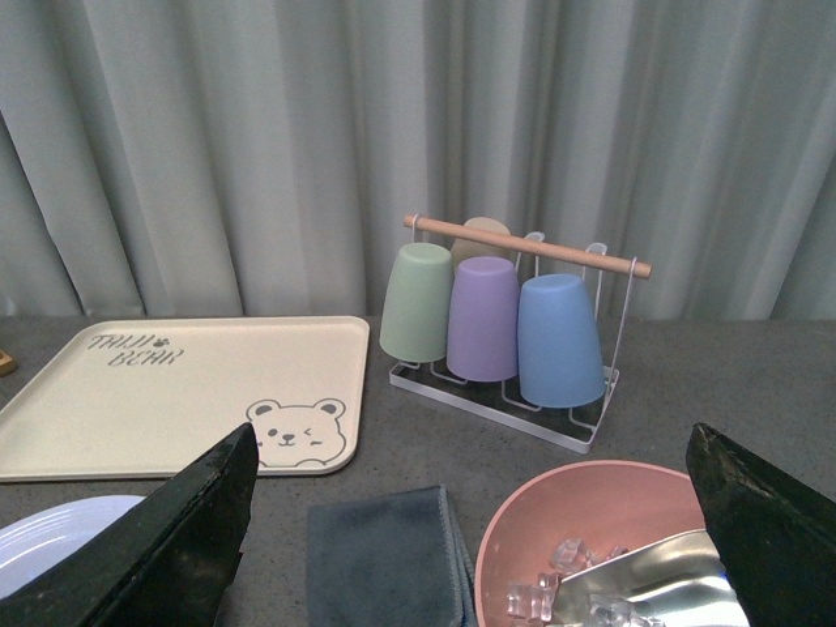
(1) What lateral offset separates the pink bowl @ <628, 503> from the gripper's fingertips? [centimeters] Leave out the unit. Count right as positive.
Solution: +14.0
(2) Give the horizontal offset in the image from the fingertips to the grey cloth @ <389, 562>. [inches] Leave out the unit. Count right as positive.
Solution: -1.2
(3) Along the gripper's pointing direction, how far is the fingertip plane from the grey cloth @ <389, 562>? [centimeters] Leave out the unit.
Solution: 17.3
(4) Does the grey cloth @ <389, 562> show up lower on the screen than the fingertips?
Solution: yes
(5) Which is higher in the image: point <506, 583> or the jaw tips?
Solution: the jaw tips
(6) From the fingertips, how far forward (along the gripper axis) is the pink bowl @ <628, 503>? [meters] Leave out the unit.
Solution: 0.176
